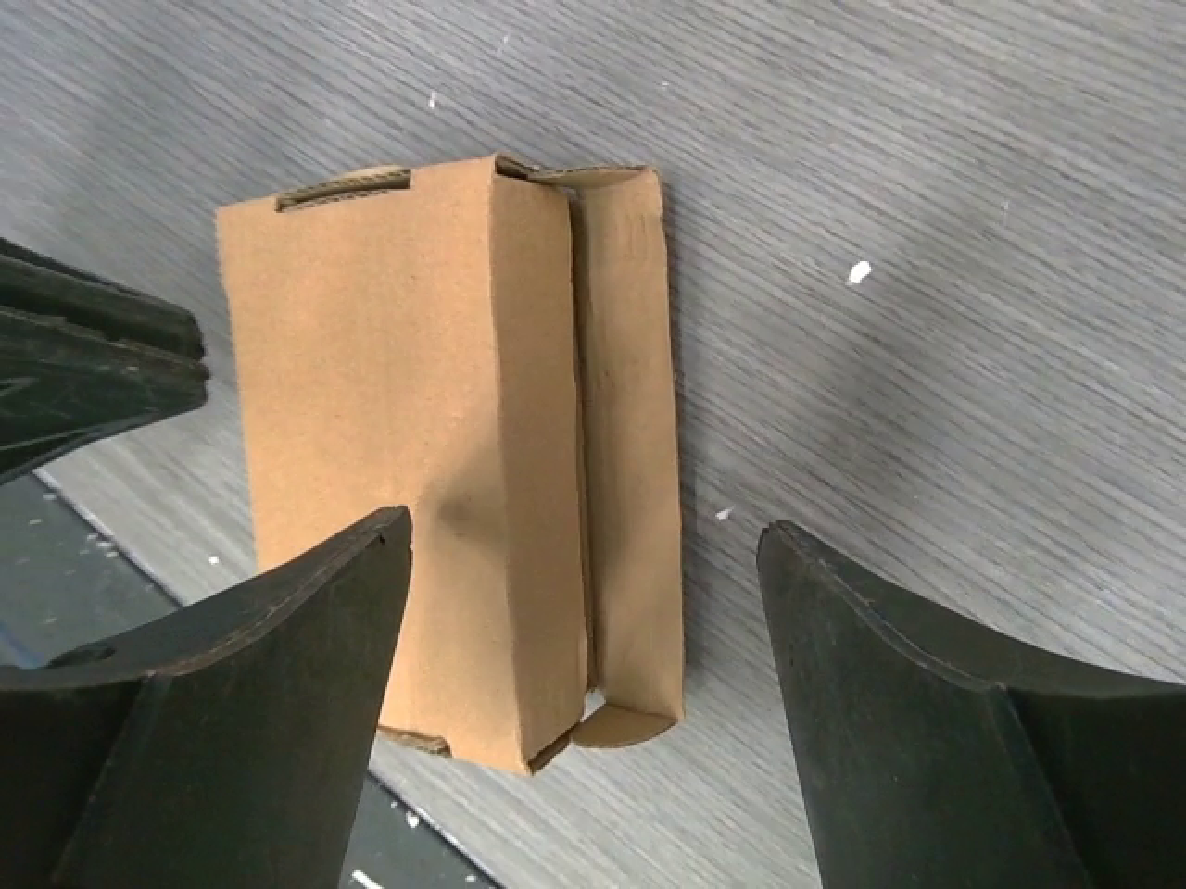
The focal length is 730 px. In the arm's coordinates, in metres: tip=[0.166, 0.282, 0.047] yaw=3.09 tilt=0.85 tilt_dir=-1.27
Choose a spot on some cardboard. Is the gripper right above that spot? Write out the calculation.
Cardboard: at (451, 325)
Where the gripper would land: (619, 512)
Offset right in the image ≈ -0.027 m
Offset up in the image ≈ 0.043 m
Image right, in the arm's axes = (cos(yaw), sin(yaw)) = (cos(3.09), sin(3.09)) = (-0.999, 0.052)
Image up, in the arm's axes = (-sin(yaw), cos(yaw)) = (-0.052, -0.999)
Move = offset right * image right + offset up * image up = -0.027 * (-0.999, 0.052) + 0.043 * (-0.052, -0.999) = (0.025, -0.044) m
New position = tip + move = (0.166, 0.282) + (0.025, -0.044) = (0.191, 0.238) m
Distance to move = sqrt(0.025^2 + (-0.044)^2) = 0.051 m
Lined up (within 0.02 m)? 0.051 >= 0.02, so no
